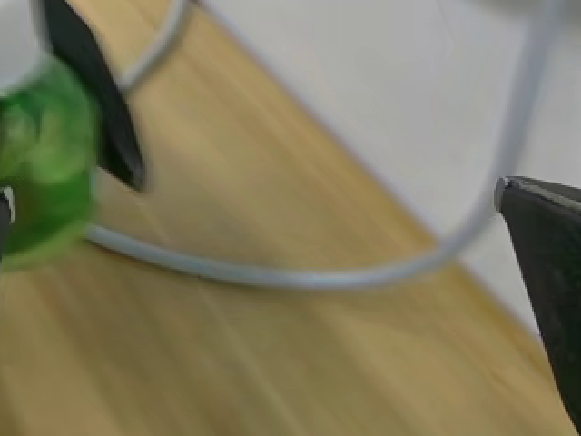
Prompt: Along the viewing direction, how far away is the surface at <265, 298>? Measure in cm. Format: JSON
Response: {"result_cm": 31.2}

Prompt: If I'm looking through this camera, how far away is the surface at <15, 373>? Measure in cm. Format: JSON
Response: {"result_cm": 27.4}

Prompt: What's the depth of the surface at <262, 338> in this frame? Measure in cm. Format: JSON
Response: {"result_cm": 30.1}

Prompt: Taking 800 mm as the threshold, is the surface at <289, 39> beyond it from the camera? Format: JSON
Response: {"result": false}

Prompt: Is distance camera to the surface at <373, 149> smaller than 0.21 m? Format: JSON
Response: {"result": false}

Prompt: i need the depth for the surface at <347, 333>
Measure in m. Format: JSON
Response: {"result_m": 0.308}

